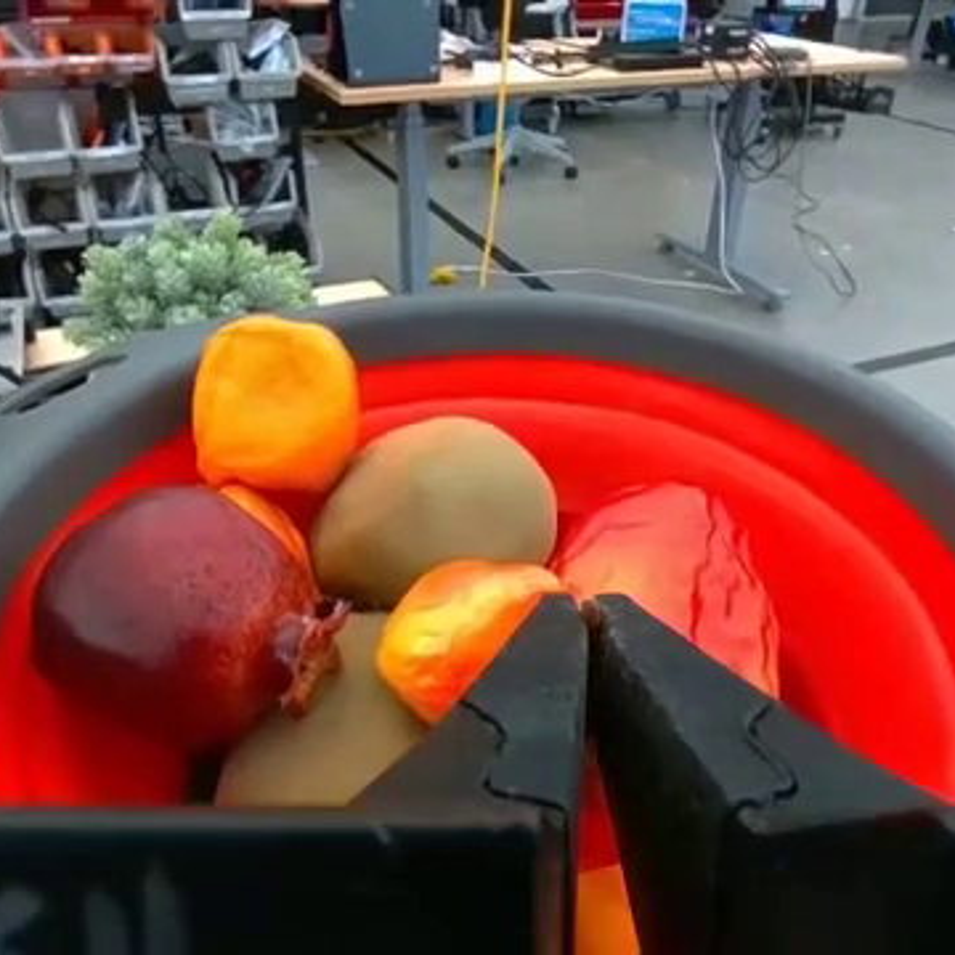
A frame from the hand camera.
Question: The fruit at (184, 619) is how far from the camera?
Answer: Looking through the camera, the fruit at (184, 619) is about 14.0 centimetres away.

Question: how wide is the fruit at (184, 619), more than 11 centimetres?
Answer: no

